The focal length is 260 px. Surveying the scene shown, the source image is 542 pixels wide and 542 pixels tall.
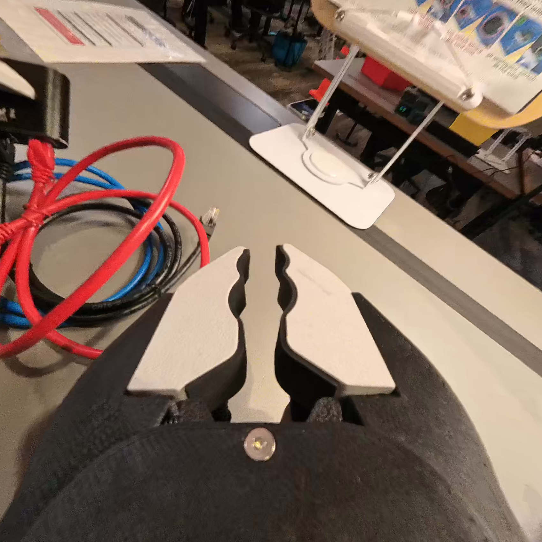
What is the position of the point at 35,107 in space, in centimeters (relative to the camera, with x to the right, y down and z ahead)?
(-16.2, -11.3, 17.1)

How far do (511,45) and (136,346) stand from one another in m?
0.440

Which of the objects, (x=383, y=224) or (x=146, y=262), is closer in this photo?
(x=146, y=262)

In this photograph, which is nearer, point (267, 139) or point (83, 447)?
point (83, 447)

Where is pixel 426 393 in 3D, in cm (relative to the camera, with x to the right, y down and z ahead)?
(3.8, 3.0, 6.4)

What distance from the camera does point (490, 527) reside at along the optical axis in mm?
45

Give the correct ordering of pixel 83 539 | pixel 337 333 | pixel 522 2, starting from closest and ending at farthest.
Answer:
pixel 83 539
pixel 337 333
pixel 522 2

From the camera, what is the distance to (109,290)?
0.669 ft

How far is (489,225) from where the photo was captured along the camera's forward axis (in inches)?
51.55

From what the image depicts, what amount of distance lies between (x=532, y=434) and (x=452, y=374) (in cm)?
9.0

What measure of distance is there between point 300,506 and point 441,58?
0.437m

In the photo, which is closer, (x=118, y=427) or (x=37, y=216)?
(x=118, y=427)

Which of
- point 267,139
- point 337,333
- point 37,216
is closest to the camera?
point 337,333

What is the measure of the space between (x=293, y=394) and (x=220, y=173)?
1.017 ft

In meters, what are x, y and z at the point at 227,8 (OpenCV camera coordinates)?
(-0.628, -3.708, 3.544)

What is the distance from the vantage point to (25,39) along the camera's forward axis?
0.348 m

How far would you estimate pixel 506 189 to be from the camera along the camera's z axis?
1195 mm

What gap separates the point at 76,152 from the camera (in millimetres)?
269

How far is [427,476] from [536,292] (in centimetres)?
54.5

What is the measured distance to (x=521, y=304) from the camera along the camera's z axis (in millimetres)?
389

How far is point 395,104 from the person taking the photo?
54.76 inches

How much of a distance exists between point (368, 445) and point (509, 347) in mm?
393

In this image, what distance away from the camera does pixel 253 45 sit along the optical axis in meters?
3.337
